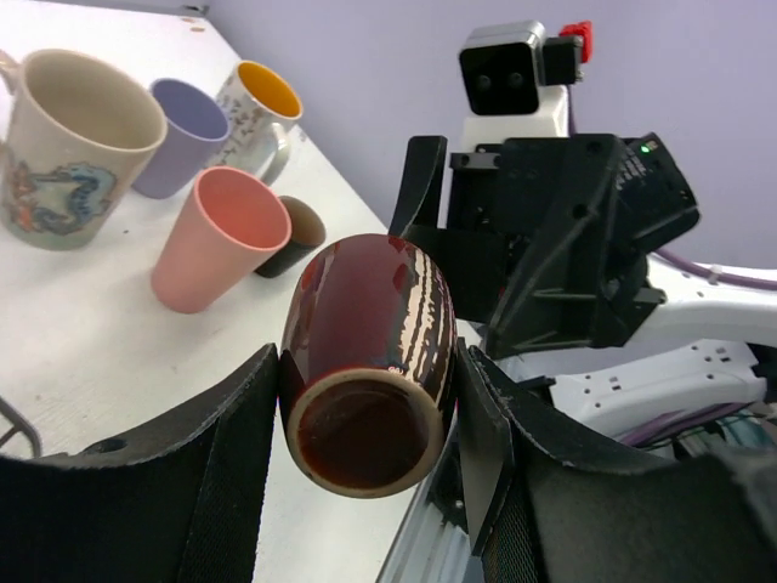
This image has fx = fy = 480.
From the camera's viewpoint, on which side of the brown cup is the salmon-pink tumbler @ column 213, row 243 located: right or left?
left
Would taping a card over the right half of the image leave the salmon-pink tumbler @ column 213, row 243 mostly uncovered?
yes
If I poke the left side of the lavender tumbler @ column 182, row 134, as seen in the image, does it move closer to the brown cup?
yes
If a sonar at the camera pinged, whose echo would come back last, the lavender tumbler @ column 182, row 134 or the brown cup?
the lavender tumbler
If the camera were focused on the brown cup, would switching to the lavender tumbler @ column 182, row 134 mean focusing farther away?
yes
